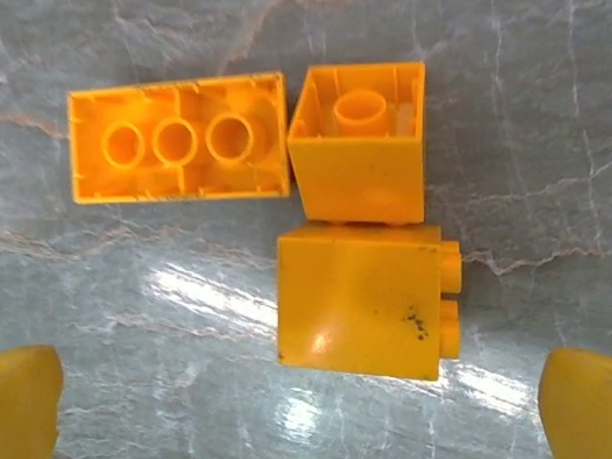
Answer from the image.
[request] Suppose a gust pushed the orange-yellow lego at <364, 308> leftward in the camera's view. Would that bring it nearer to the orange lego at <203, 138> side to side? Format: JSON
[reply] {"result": "yes"}
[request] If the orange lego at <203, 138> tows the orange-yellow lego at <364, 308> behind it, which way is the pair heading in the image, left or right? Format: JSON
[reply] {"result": "left"}
